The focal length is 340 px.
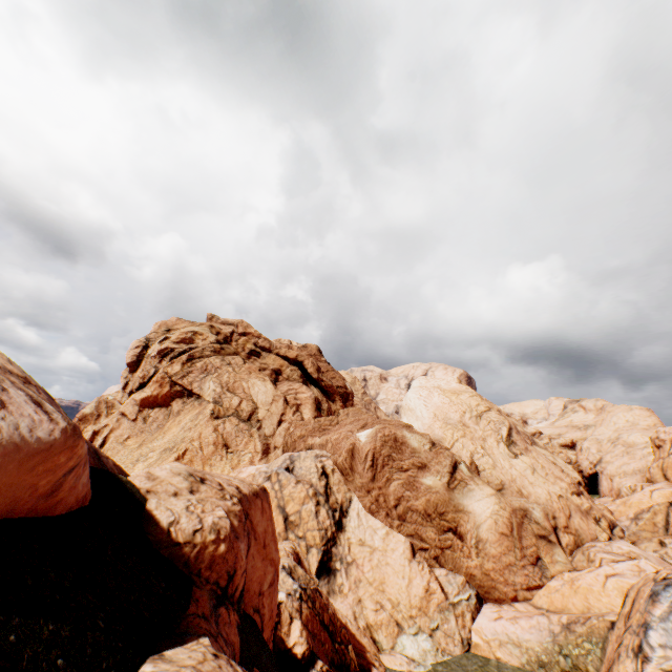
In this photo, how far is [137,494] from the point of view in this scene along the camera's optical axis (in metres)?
6.70

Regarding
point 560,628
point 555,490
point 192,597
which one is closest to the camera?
point 192,597

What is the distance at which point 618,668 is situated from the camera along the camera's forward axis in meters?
12.3

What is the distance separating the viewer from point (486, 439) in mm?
33781

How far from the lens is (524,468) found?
104 feet

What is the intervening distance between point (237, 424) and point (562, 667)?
1179 inches

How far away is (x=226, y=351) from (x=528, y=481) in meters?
36.4

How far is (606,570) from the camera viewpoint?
21.7 m

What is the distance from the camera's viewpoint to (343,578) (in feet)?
76.4

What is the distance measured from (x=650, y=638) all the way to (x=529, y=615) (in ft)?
39.0

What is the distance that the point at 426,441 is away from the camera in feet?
97.0

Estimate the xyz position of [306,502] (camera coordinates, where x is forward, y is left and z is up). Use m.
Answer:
(26.00, 2.32, -12.88)

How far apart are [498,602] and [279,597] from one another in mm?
18075

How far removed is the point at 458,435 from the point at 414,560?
556 inches

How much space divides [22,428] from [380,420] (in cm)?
3126

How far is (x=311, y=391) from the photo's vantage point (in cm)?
4559

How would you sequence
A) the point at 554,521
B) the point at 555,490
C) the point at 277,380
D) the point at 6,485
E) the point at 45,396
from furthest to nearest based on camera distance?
the point at 277,380 → the point at 555,490 → the point at 554,521 → the point at 45,396 → the point at 6,485

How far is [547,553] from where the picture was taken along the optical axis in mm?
25219

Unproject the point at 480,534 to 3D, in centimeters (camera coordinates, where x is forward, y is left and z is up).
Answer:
(2481, -1066, -1469)

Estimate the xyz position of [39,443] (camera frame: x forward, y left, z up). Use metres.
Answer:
(4.07, 3.60, -1.31)

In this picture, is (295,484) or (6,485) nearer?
(6,485)

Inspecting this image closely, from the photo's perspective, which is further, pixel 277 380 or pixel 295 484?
pixel 277 380

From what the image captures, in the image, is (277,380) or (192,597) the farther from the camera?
(277,380)
